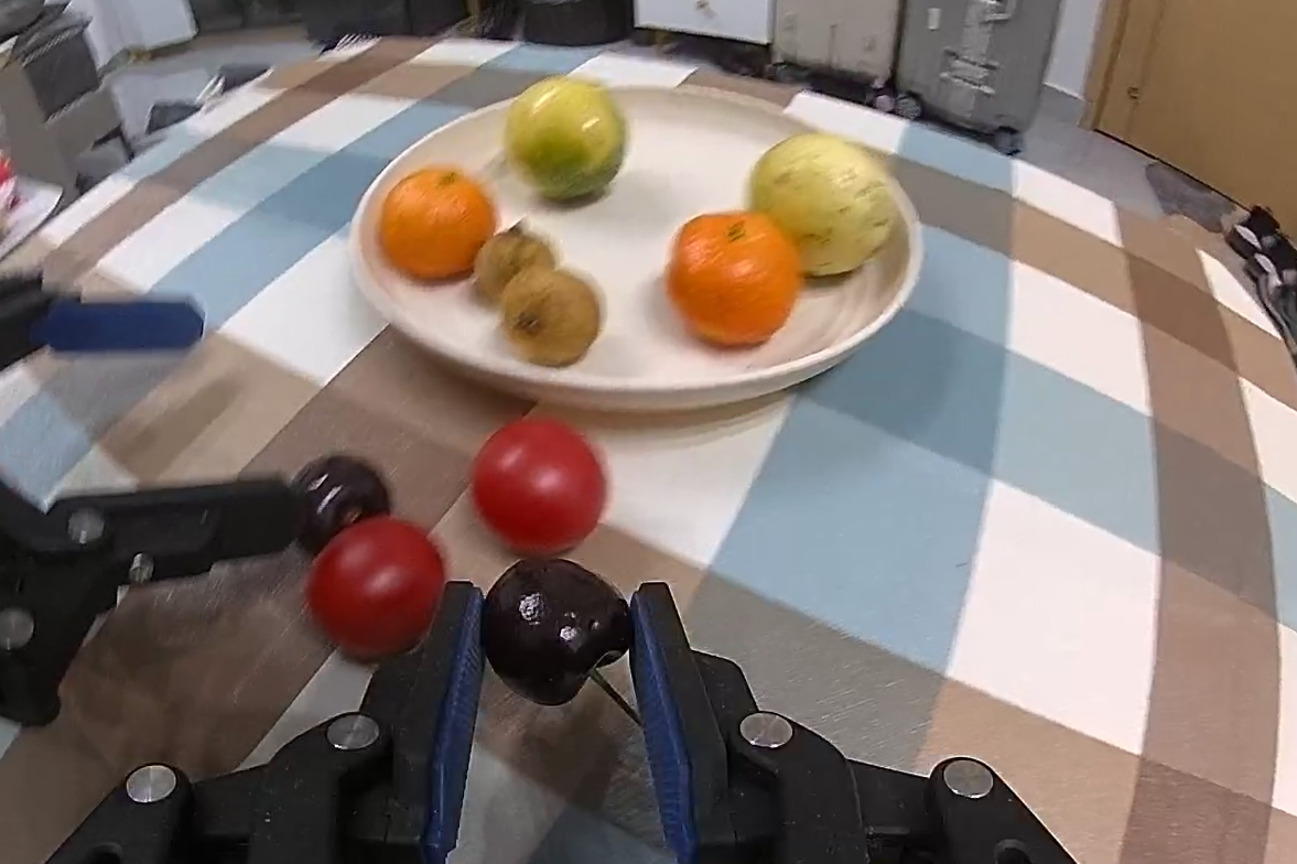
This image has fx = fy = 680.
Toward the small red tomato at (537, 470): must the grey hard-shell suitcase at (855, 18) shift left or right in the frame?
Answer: Left.
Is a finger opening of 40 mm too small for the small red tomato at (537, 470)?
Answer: No.
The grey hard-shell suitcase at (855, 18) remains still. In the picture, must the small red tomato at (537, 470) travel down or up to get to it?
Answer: Up.
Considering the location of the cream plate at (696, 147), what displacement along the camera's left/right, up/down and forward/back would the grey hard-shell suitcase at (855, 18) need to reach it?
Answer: Left by 601 mm, down by 804 mm and back by 899 mm.
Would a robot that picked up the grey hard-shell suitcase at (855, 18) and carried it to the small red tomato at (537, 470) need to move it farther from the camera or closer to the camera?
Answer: Closer.
